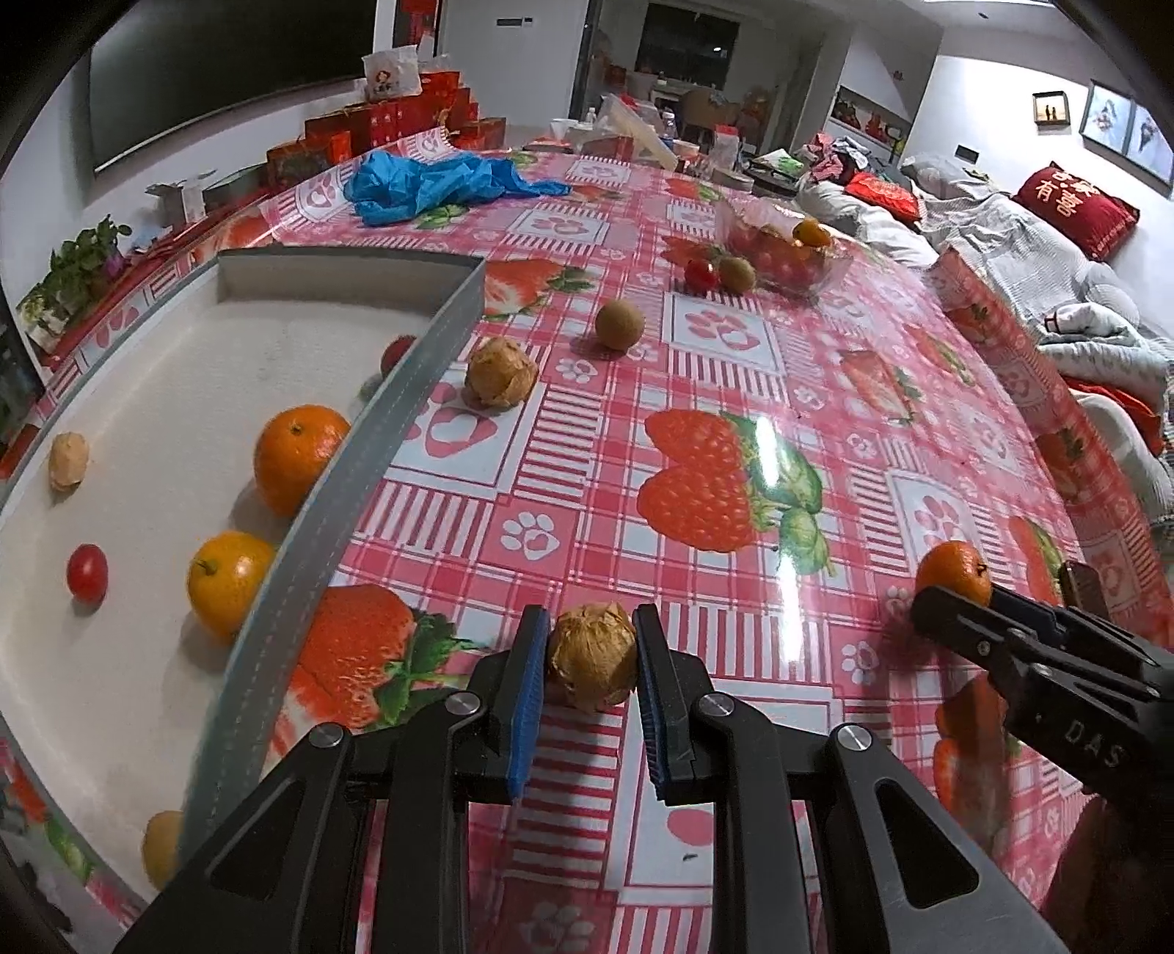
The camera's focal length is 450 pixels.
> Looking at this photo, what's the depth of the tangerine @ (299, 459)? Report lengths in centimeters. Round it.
12 cm
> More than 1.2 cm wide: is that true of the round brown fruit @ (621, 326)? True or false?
true
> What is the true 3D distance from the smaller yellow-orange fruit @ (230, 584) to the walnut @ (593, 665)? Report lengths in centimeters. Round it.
10 cm
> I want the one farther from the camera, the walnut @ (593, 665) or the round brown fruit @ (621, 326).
the round brown fruit
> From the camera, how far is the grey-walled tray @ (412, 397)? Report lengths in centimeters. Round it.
16 cm
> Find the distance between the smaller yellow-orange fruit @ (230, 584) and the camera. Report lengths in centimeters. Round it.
9 cm
